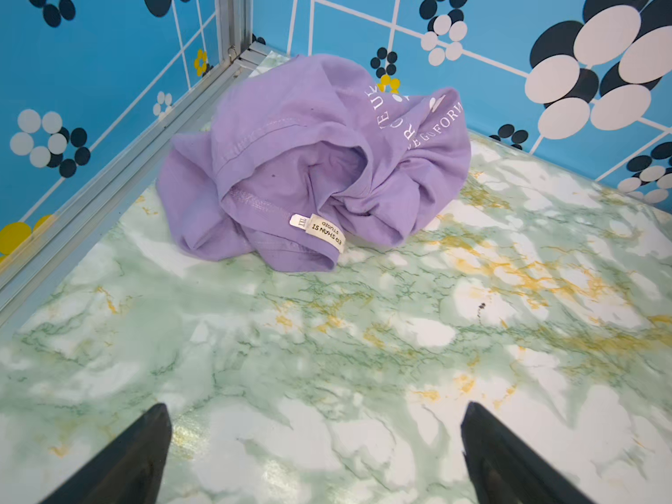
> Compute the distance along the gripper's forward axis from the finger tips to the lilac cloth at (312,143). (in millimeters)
172 mm
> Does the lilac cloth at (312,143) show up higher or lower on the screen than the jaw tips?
higher
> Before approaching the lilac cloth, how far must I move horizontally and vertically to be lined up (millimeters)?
right 3 mm, up 54 mm
